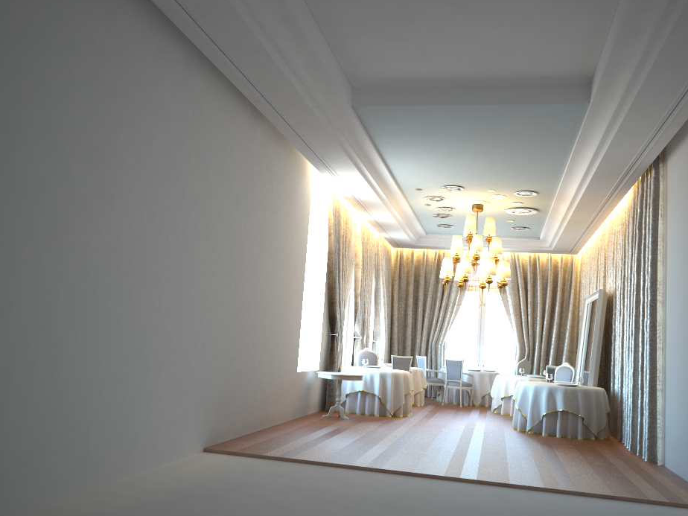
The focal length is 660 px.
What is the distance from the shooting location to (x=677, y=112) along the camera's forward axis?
7.24 m

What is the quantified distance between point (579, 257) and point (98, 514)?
50.8 feet

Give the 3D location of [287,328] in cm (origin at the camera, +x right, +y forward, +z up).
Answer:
(-89, 1027, -110)

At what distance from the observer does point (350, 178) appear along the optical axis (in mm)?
11169

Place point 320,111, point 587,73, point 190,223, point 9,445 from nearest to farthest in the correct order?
point 9,445 → point 190,223 → point 587,73 → point 320,111

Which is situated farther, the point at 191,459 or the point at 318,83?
the point at 318,83

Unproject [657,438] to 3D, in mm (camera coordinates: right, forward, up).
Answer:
(4228, 8917, -2433)

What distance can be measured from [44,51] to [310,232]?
8.16 meters

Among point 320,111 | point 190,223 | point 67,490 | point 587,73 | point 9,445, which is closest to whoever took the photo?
point 9,445

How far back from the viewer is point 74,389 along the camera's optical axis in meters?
5.14

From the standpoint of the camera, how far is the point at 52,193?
15.7 ft

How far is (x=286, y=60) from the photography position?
6.77 metres

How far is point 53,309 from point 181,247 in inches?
79.5

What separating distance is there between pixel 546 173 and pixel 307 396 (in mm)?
5567

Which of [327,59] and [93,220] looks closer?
[93,220]

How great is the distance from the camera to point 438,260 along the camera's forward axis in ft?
61.0

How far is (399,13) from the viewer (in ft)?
21.4

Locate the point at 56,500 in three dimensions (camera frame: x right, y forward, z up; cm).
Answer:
(-217, 498, -183)

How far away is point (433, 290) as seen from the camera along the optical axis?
1845 centimetres

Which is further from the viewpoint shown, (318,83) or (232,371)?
(232,371)

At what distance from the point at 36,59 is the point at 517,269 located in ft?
49.4

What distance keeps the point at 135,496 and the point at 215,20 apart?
410cm

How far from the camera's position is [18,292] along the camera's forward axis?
450 centimetres
